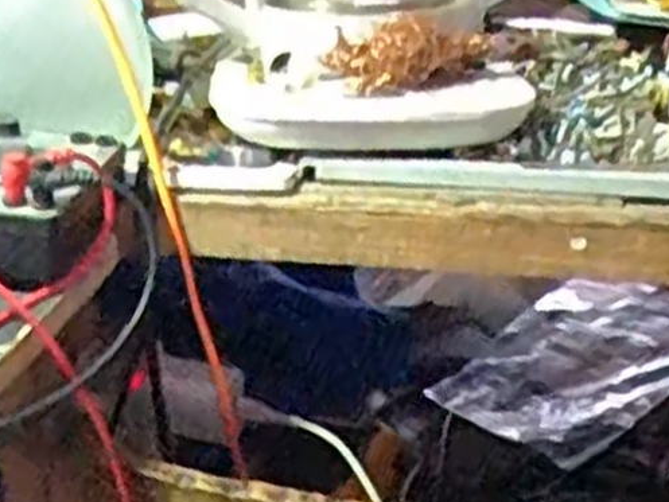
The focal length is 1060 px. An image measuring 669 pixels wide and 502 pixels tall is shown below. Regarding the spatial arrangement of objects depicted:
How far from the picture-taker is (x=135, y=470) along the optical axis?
0.46 metres

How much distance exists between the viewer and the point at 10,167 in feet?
1.41

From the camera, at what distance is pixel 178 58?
0.66 metres

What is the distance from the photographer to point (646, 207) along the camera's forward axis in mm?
505

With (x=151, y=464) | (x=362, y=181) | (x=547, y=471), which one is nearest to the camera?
(x=151, y=464)

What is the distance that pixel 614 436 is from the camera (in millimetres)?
795

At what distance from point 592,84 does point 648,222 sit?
0.12 m

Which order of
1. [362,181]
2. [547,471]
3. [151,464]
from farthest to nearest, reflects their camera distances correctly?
[547,471] > [362,181] > [151,464]

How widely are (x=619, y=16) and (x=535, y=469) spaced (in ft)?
1.13

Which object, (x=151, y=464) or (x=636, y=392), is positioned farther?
(x=636, y=392)

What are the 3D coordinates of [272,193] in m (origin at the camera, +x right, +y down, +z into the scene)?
(-0.031, -0.029, 0.533)

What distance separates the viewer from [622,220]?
19.82 inches

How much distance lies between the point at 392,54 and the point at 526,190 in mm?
95

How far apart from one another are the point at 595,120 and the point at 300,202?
15.9cm

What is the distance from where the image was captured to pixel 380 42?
0.54m

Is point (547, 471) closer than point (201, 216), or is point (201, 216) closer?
point (201, 216)

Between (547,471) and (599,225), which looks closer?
(599,225)

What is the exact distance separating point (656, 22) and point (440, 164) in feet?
0.58

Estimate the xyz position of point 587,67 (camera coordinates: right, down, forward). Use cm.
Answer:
(14.1, -10.4, 62.1)

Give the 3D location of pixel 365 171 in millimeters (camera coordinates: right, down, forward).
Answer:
(15, -39, 532)

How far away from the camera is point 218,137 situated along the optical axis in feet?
1.88

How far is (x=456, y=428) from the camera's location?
0.84 meters

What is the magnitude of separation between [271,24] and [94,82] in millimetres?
105
